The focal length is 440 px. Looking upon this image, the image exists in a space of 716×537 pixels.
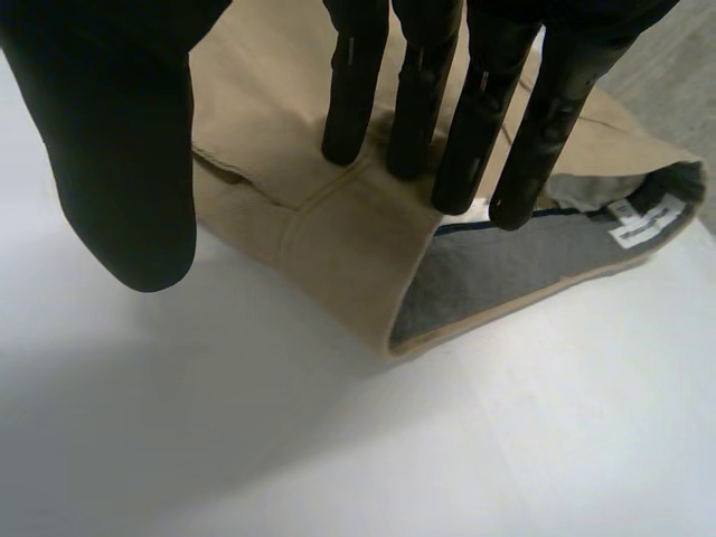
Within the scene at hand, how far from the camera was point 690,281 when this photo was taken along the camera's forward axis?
0.466 m

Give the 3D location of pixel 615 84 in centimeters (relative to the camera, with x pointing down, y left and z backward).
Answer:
(-25.7, -37.2, -62.1)

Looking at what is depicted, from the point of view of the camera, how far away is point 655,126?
584 mm

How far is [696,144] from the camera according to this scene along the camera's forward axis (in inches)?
21.63

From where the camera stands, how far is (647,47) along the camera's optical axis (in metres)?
0.588

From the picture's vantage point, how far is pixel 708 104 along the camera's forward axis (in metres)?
0.539

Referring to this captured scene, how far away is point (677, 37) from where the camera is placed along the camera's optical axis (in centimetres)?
56.2

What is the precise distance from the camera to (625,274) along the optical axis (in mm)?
432

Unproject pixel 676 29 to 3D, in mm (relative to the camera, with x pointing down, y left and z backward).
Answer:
(-303, -415, -563)

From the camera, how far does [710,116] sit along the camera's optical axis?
1.764 feet

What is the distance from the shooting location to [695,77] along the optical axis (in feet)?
1.799
